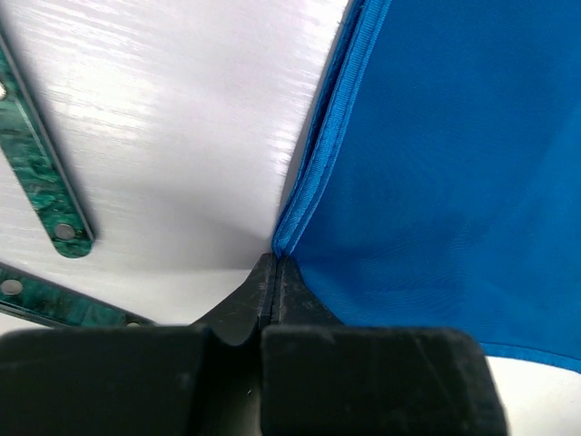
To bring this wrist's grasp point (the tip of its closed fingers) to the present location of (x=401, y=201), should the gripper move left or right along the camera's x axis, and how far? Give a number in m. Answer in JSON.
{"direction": "right", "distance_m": 0.050}

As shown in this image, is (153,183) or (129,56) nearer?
(129,56)

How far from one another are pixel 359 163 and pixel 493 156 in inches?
2.27

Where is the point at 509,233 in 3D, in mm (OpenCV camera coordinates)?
(103, 5, 167)

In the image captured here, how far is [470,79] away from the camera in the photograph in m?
0.125

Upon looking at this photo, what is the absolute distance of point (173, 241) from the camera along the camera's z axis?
0.137m

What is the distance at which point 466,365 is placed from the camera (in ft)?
0.101

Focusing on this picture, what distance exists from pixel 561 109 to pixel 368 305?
4.48 inches

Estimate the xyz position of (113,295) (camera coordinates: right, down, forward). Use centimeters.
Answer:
(-7.4, 3.0, 14.4)

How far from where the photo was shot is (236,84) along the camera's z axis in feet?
0.365

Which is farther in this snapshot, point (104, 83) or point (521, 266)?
point (521, 266)

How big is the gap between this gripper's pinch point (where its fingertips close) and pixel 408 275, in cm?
6.4

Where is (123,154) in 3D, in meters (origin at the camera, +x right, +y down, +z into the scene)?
(-0.055, -0.022, 0.116)

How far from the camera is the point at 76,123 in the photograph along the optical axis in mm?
108

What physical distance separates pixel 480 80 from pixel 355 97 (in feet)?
0.155

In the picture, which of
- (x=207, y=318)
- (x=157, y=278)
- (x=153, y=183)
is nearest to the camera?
(x=207, y=318)

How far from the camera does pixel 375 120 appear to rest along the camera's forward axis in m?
0.126

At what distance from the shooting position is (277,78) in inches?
4.43

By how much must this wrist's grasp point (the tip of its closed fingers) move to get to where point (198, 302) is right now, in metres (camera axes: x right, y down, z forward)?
(-0.035, 0.018, 0.005)

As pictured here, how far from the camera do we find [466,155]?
14.1 centimetres

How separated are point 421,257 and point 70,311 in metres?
0.149

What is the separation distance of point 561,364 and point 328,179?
0.224 m

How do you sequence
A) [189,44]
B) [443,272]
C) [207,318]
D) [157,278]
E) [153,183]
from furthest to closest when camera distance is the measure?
[443,272] > [157,278] > [153,183] > [189,44] > [207,318]

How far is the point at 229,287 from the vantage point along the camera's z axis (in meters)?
0.154

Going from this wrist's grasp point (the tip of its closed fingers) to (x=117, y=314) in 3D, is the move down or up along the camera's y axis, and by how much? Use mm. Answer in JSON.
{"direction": "down", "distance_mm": 22}

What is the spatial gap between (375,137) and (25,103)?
109 mm

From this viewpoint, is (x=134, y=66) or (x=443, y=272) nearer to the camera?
(x=134, y=66)
